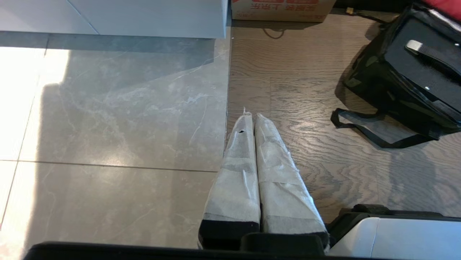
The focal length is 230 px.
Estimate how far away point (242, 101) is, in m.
0.70
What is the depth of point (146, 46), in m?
0.74
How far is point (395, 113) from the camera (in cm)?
64.8
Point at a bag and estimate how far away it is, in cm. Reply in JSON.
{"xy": [404, 76], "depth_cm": 55.0}
